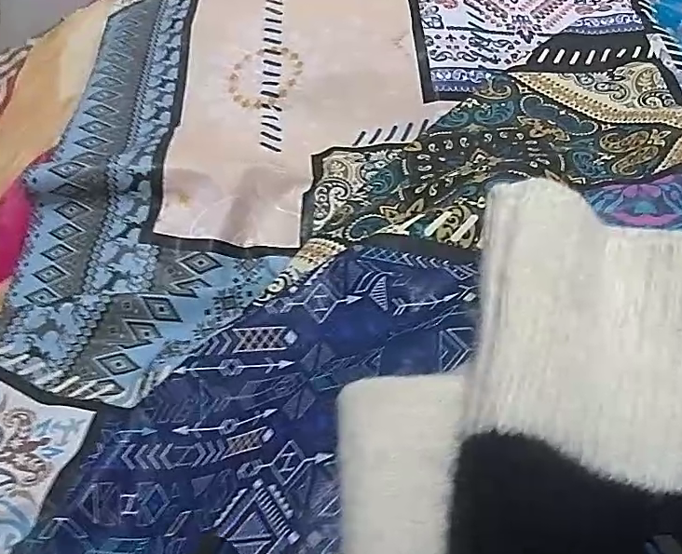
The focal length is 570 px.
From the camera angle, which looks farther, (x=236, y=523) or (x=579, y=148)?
(x=579, y=148)

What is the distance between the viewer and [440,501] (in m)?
0.12

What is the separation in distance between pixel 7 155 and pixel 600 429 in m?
0.45

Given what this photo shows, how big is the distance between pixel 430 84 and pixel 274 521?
0.30m

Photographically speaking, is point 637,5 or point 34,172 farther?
point 637,5

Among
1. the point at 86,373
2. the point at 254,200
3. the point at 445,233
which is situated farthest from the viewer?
the point at 254,200

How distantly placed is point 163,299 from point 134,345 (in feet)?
0.10

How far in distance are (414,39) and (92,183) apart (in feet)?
0.75

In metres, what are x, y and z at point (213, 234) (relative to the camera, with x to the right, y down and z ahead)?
(-0.071, -0.025, 0.316)

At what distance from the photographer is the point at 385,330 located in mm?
184

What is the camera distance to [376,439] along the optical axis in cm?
12.8

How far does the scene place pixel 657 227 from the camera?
208 mm

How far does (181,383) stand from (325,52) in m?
0.28

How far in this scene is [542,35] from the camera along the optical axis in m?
0.36

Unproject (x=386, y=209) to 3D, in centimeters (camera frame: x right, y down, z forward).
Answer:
(2.0, -3.1, 26.7)

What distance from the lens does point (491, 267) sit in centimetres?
12.4

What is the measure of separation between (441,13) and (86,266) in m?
0.29

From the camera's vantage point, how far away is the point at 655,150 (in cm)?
24.1

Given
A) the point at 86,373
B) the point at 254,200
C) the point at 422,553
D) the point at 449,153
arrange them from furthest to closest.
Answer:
the point at 254,200
the point at 449,153
the point at 86,373
the point at 422,553

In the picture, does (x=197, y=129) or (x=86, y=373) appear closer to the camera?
(x=86, y=373)

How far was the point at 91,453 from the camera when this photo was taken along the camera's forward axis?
0.20m

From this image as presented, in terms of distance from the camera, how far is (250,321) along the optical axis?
0.20m

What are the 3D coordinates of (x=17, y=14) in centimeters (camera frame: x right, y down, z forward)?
(-82.7, -69.6, 116.9)
